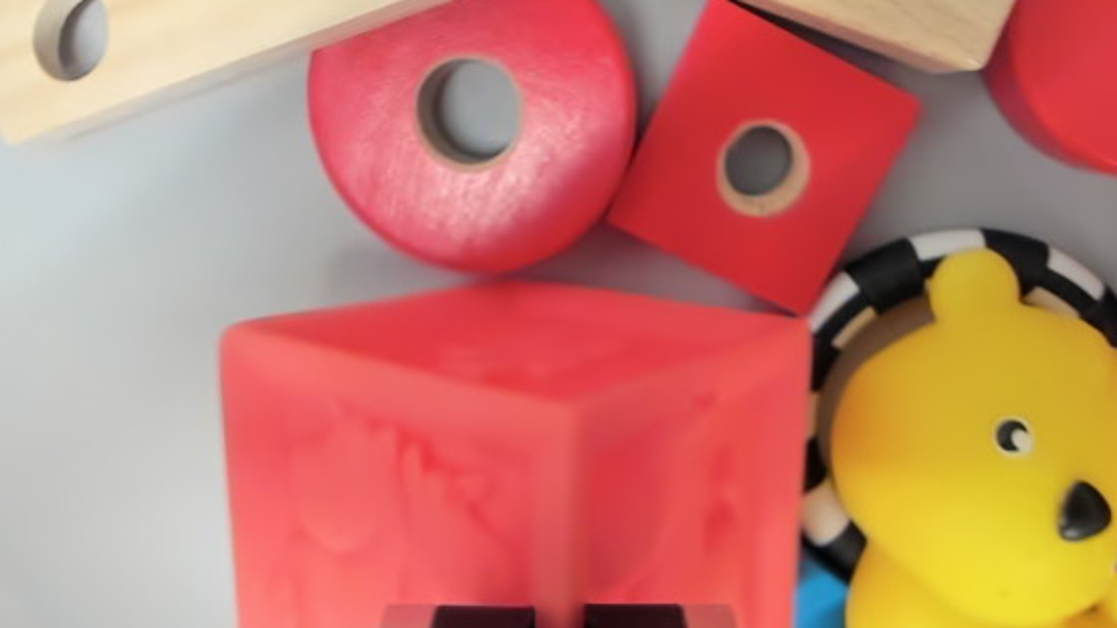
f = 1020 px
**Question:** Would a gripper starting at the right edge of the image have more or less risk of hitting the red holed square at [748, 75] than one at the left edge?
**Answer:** more

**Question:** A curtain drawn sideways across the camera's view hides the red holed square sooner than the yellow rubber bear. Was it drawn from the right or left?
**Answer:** left

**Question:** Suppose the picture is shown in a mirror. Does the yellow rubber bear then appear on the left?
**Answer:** yes

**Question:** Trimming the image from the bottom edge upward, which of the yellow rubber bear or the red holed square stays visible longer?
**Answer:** the red holed square

